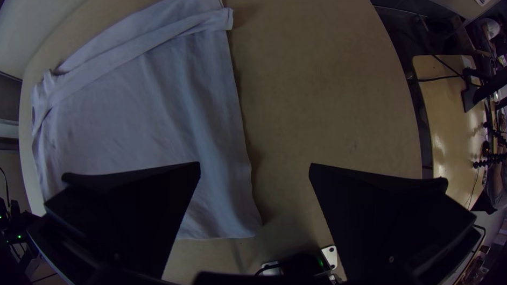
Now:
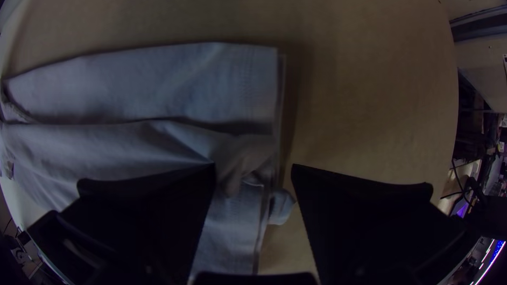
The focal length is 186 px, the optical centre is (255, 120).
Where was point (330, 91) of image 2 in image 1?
out of view
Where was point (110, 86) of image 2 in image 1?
[154, 14]
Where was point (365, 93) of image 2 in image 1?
out of view
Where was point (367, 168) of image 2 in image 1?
[276, 6]
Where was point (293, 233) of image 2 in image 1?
[249, 41]
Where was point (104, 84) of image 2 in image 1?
[151, 15]
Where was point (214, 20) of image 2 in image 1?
out of view
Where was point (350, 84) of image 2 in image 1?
out of view
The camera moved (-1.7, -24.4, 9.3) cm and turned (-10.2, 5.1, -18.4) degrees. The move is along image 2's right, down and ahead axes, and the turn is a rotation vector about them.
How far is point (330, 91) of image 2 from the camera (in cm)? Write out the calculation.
Same point in image 1: out of view, so can't triangulate
Depth ≈ 11.9 cm
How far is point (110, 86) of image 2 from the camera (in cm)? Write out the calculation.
Same point in image 1: (154, 14)
Lens distortion: too large to triangulate
Depth ≈ 9.8 cm
